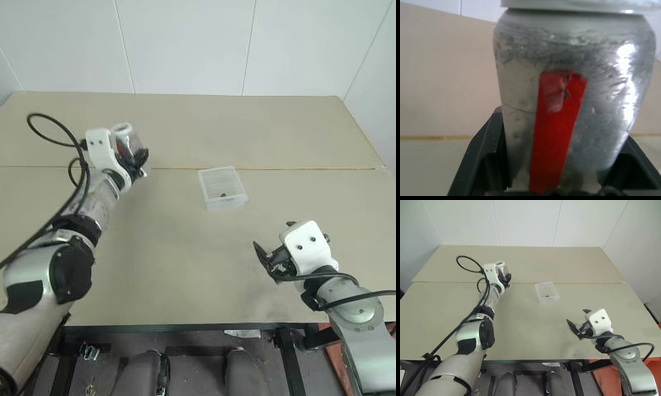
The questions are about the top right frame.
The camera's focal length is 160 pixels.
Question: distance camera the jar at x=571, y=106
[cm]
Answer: 5.8 centimeters.

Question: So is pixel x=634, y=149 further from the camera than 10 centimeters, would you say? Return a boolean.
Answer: False

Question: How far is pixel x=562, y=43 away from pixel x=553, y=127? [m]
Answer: 0.030 meters.

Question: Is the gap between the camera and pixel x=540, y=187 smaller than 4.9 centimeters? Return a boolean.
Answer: False

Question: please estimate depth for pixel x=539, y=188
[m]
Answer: 0.062 meters.

